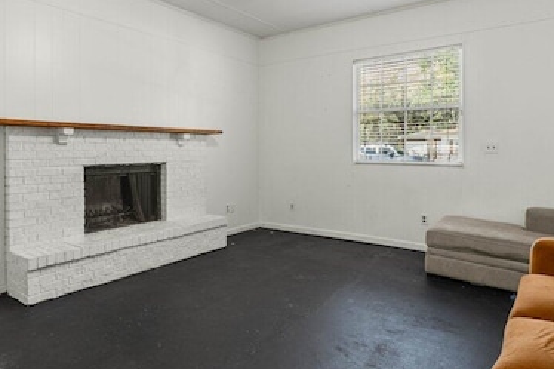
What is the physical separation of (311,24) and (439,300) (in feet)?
12.0

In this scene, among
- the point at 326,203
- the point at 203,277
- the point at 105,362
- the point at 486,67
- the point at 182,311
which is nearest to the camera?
the point at 105,362

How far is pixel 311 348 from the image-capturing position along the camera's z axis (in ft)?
7.94

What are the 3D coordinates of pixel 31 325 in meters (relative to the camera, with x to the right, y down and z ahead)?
(-1.66, 0.94, 2.51)

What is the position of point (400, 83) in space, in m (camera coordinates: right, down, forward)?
(1.44, -1.22, 4.74)

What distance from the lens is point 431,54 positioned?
14.8ft

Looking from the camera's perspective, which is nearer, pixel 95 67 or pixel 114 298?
pixel 114 298

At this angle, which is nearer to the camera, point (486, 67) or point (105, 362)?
point (105, 362)

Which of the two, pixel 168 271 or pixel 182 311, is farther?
pixel 168 271

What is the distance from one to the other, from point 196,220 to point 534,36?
390 cm

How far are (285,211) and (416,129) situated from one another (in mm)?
2077

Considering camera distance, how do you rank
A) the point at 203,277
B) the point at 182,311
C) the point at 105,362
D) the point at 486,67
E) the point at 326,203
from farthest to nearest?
the point at 326,203 > the point at 486,67 > the point at 203,277 > the point at 182,311 > the point at 105,362

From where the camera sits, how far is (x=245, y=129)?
5.52 metres

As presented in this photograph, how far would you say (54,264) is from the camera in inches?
115

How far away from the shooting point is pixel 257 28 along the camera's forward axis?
207 inches

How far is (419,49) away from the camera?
14.9 ft

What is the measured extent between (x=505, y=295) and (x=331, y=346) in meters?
1.78

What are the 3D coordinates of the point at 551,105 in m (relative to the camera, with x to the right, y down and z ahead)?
(2.57, -0.77, 3.94)

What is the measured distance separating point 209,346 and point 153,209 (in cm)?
226

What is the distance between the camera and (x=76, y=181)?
3384 millimetres

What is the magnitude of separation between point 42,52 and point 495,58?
4404mm

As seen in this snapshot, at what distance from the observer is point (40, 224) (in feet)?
10.3

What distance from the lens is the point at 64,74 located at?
3.33 meters
